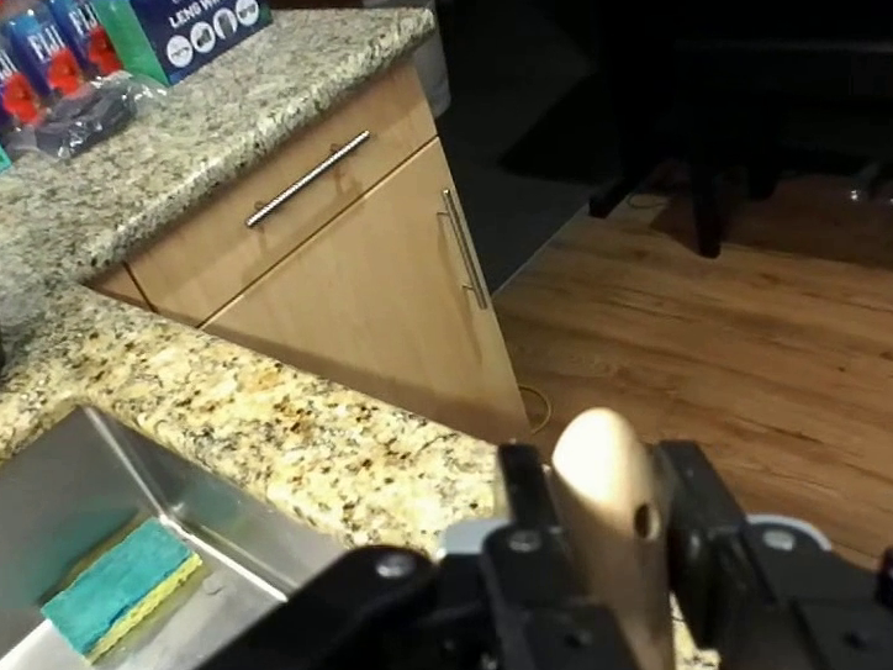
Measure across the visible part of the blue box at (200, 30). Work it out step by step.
Actual span: about 18.9 cm
Edge pixels: (106, 30), (257, 30)
Span in the image = 257 - 106 = 151 px
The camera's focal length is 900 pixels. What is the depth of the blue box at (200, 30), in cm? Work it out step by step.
Distance from the camera = focal length * actual span / span in the image = 900 * 18.9 / 151 = 112.6 cm
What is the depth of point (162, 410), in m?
0.634
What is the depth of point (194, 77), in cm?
116.0
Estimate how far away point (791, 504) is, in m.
1.446
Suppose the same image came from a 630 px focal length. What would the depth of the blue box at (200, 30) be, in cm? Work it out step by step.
Distance from the camera = focal length * actual span / span in the image = 630 * 18.9 / 151 = 78.9 cm
